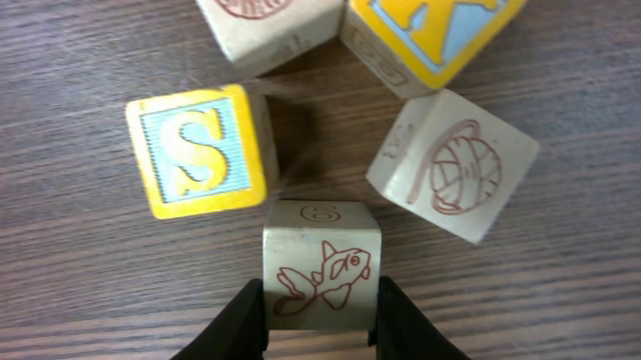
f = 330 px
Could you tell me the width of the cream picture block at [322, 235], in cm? To grasp the cream picture block at [322, 235], the gripper must open about 3.0 cm.
